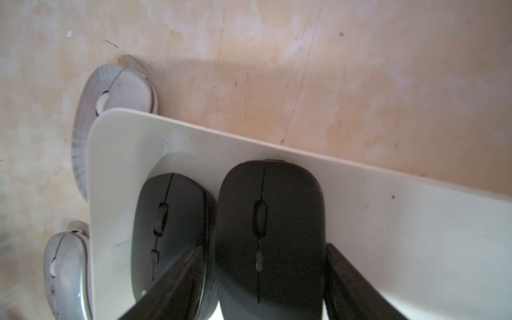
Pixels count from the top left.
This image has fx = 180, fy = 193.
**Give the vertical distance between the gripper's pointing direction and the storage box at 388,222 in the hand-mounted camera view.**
Up: 2.2 cm.

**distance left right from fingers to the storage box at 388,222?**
Right: 6.4 cm.

